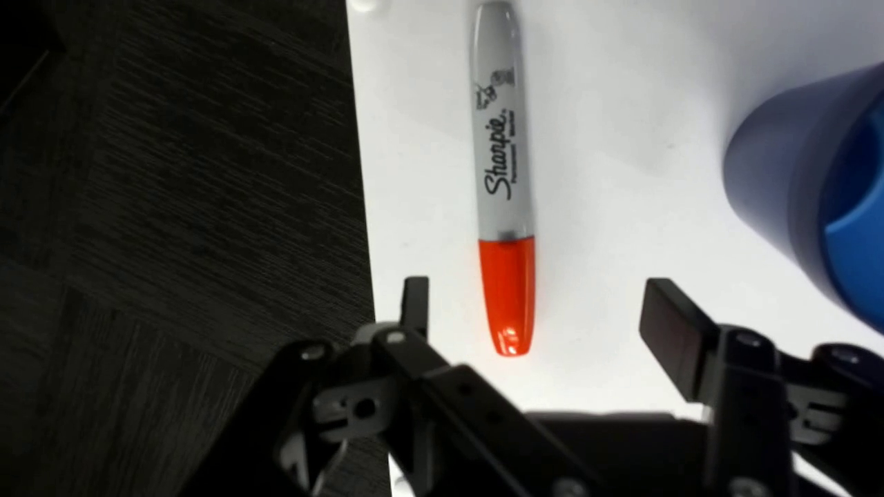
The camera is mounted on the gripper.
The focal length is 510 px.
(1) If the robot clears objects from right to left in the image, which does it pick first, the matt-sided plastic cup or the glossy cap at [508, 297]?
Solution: the matt-sided plastic cup
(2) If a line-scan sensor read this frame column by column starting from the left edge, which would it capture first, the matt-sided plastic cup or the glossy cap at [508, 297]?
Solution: the glossy cap
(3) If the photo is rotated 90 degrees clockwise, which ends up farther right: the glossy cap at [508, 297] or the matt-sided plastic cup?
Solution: the matt-sided plastic cup
